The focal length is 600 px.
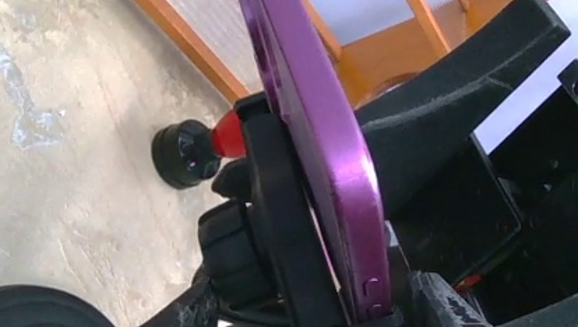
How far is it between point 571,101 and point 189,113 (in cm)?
28.1

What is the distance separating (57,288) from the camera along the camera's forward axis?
298mm

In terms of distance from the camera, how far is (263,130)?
13.9 centimetres

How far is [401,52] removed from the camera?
54.8 cm

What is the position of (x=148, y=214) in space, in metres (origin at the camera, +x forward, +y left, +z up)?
(0.360, 0.081, -0.030)

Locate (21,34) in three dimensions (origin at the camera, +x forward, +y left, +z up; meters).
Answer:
(0.324, 0.135, 0.065)

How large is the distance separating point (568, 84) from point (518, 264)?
6.1 centimetres

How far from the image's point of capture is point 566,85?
19.0cm

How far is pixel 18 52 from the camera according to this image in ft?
1.048

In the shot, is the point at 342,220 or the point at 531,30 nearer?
the point at 342,220

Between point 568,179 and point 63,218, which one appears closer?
point 568,179

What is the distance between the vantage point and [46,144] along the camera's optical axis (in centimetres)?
31.8

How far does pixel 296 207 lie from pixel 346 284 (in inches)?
0.91

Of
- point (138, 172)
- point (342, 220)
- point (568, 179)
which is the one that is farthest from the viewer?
point (138, 172)

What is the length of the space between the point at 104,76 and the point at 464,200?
24.2cm

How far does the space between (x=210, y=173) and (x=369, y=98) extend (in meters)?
0.215

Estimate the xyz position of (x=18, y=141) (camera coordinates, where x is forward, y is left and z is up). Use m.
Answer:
(0.304, 0.129, 0.010)

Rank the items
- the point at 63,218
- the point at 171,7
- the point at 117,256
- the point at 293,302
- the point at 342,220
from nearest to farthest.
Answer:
the point at 342,220 → the point at 293,302 → the point at 63,218 → the point at 117,256 → the point at 171,7

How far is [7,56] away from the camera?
31.3cm

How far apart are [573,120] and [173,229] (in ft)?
0.830

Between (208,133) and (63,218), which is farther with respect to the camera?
(208,133)

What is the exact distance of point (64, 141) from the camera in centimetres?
32.7

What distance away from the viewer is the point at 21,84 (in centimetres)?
31.6
